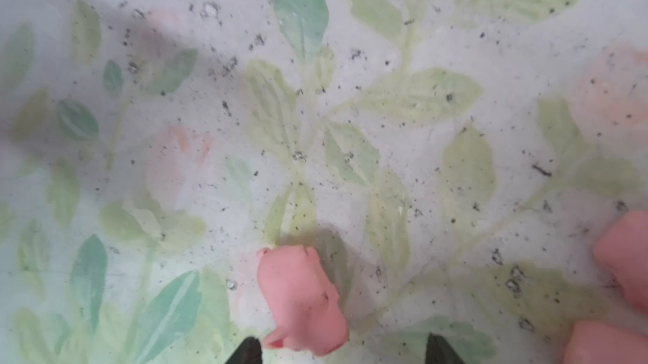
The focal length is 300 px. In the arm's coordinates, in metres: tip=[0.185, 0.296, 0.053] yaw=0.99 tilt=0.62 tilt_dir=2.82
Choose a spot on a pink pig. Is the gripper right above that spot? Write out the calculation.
Pink pig: at (296, 287)
Where the gripper would land: (357, 311)
Offset right in the picture ≈ -0.021 m
Offset up in the picture ≈ 0.015 m
Picture right, in the arm's axes = (cos(yaw), sin(yaw)) = (cos(0.99), sin(0.99)) = (0.549, 0.836)
Picture up, in the arm's axes = (-sin(yaw), cos(yaw)) = (-0.836, 0.549)
Move = offset right · picture right + offset up · picture up = -0.021 · (0.549, 0.836) + 0.015 · (-0.836, 0.549) = (-0.024, -0.009) m
Target = tip + move = (0.185, 0.296) + (-0.024, -0.009) = (0.161, 0.287) m
Distance to move = √((-0.024)² + (-0.009)²) = 0.026 m
Lined up (within 0.02 m)? 0.026 ≥ 0.02, so no
